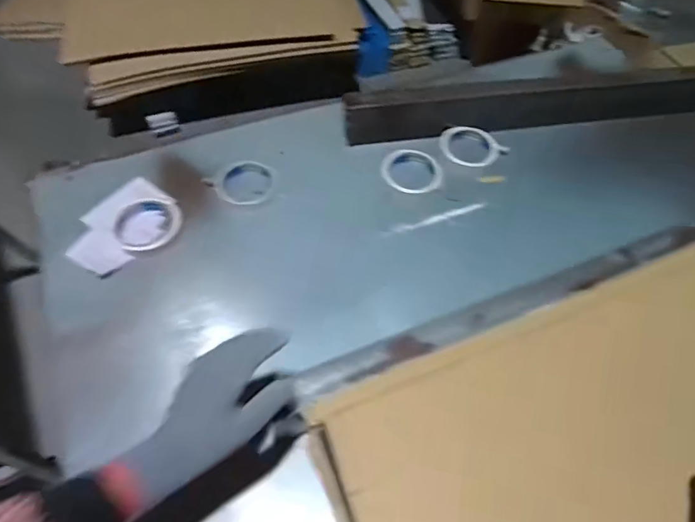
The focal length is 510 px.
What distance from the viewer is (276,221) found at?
2.505ft

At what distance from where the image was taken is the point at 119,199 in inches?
29.69

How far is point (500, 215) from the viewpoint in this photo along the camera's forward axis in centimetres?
74.4

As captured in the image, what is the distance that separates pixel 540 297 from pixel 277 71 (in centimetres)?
158.6

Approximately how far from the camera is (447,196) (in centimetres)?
76.7

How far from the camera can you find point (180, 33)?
1.888 m

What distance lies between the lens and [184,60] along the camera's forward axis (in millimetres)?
1869

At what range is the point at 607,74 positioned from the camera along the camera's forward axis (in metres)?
0.872

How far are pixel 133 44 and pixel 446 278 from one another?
1688 mm

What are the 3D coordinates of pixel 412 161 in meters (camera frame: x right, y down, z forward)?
(0.104, -0.159, 0.798)

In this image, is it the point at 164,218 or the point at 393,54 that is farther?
the point at 393,54

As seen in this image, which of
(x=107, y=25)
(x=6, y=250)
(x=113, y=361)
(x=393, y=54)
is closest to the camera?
(x=113, y=361)

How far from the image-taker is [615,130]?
2.712 feet

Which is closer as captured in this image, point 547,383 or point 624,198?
point 547,383

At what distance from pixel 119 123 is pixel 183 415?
5.888 feet

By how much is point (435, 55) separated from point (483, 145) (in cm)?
154.3

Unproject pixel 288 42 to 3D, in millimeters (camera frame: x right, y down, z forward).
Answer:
(-220, -824, 1893)

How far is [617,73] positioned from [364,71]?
1.304 meters

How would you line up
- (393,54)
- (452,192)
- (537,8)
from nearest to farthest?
(452,192)
(537,8)
(393,54)

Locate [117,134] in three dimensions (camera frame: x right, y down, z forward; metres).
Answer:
(-0.869, -0.481, 1.953)

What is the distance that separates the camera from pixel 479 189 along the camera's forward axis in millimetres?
770

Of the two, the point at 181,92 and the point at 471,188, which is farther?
the point at 181,92

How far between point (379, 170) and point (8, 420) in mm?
1363
